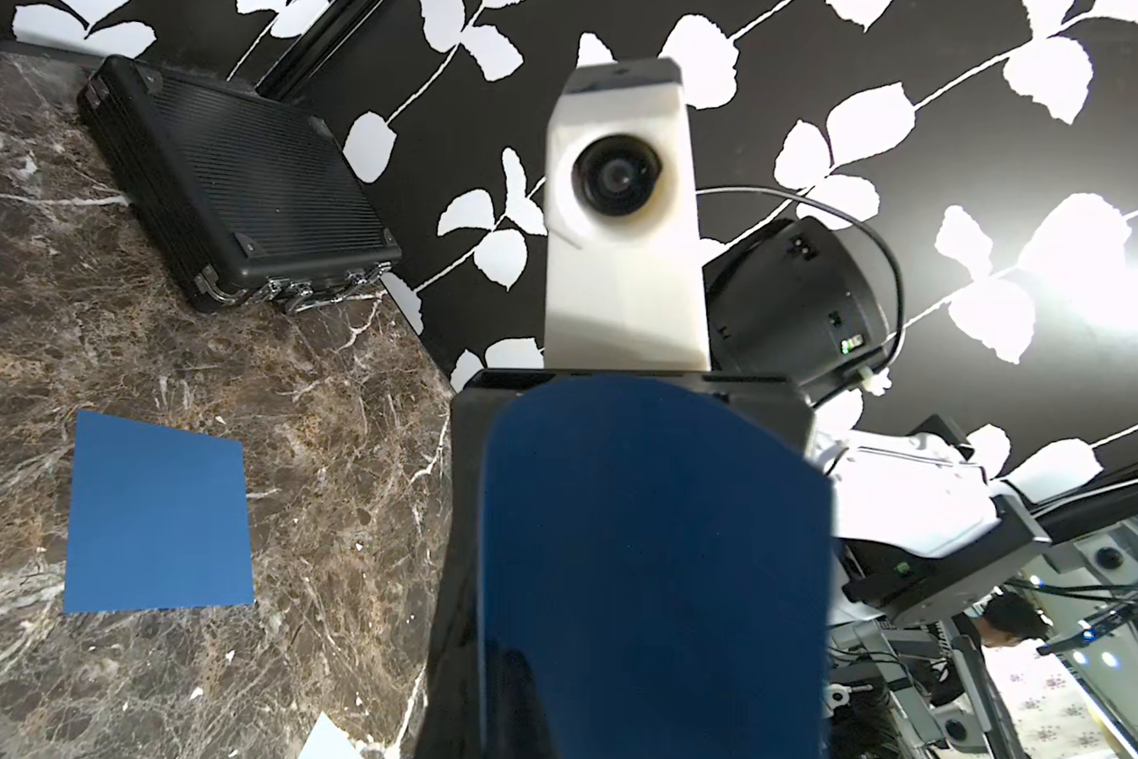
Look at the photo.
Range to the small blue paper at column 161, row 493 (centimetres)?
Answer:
about 38.3 cm
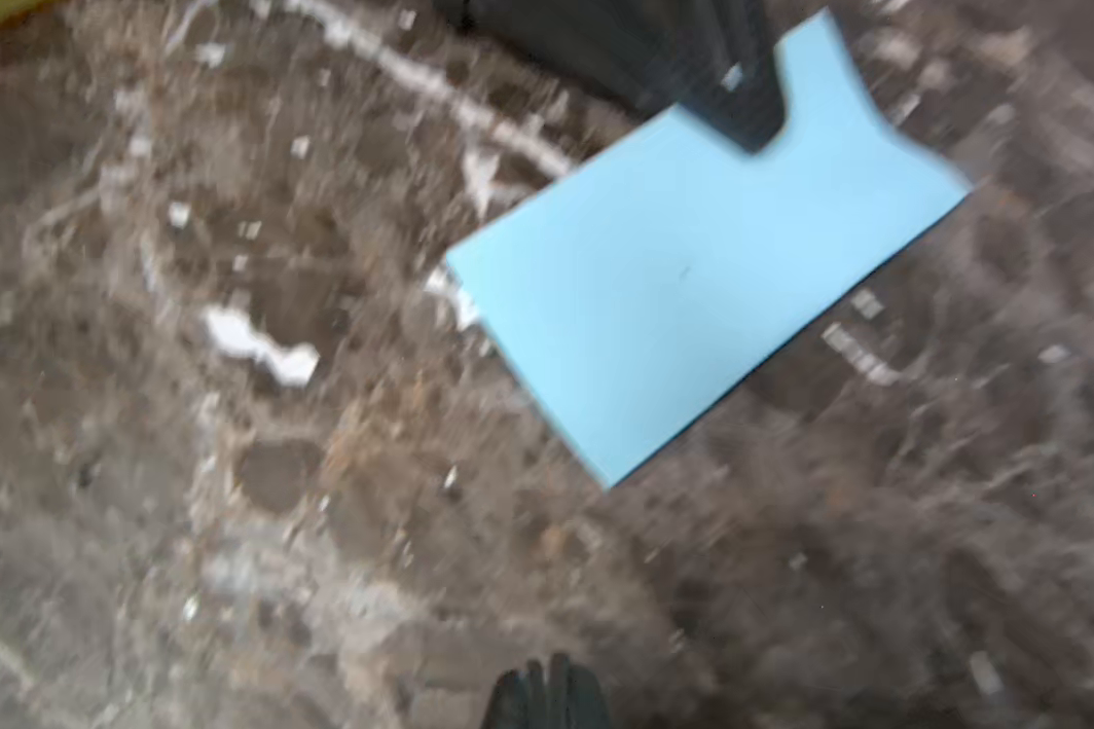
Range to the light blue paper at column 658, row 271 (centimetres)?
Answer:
about 16.3 cm
